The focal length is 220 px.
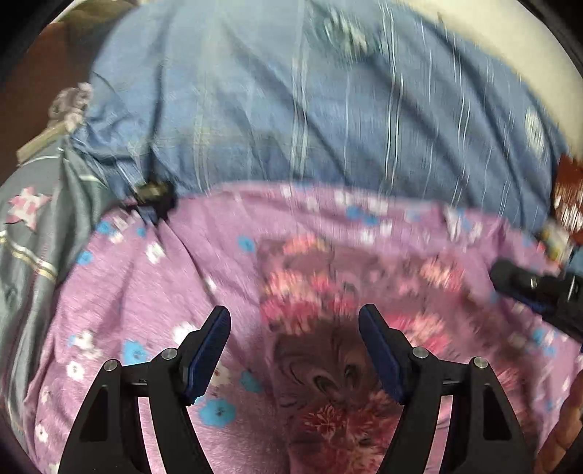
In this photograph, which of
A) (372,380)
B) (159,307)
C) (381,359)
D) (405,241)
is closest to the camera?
(381,359)

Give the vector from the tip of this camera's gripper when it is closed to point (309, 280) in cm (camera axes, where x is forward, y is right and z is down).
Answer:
(2.3, 1.1, -1.3)

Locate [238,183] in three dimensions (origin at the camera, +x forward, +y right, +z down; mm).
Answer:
(303, -80, -91)

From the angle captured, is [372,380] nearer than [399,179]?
Yes

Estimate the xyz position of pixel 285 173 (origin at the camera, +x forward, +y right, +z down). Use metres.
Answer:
(0.298, -0.013, -0.103)

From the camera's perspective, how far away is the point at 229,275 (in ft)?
0.636

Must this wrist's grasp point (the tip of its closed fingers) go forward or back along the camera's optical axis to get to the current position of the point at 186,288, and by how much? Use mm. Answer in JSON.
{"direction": "forward", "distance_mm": 43}

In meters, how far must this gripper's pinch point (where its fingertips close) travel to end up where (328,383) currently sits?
0.051

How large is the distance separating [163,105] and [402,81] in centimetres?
36.6

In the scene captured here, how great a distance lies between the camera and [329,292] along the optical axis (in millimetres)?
150

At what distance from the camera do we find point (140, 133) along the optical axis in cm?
24.5

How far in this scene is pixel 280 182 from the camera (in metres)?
0.303

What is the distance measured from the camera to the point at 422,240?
0.854ft

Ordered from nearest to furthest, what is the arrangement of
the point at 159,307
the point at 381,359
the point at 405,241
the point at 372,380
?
the point at 381,359, the point at 372,380, the point at 159,307, the point at 405,241

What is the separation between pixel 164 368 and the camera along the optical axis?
2.40 inches

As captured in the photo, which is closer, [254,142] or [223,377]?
[223,377]

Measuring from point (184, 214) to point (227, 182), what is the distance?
0.260 ft

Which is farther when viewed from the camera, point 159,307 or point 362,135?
point 362,135

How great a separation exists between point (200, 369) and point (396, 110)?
14.70 inches

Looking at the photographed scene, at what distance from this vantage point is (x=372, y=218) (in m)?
0.272

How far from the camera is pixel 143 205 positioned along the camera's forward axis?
245 mm

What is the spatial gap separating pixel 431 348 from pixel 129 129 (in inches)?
17.36

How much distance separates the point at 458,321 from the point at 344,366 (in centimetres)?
11.6

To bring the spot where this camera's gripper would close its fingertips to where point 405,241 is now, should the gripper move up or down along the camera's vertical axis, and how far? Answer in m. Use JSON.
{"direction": "up", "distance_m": 0.043}

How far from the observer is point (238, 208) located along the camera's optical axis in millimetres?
273

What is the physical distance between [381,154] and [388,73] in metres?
0.135

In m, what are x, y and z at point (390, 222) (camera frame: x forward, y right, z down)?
(0.275, 0.126, -0.034)
